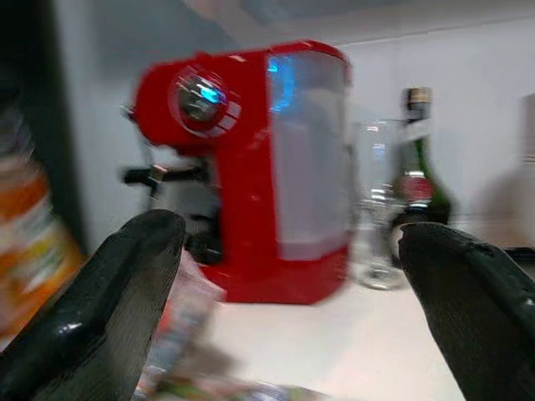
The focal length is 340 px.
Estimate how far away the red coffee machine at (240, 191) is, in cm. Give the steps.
Physical size ≈ 27.6 cm
Opposite edges: (240, 52), (241, 302)
Apparent size = √((241 − 240)² + (302 − 52)²) = 250 px
Depth = focal length × physical size / apparent size = 340 × 27.6 / 250 = 37.5 cm
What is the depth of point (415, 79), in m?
0.504
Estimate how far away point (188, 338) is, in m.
0.181
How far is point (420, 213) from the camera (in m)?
0.418
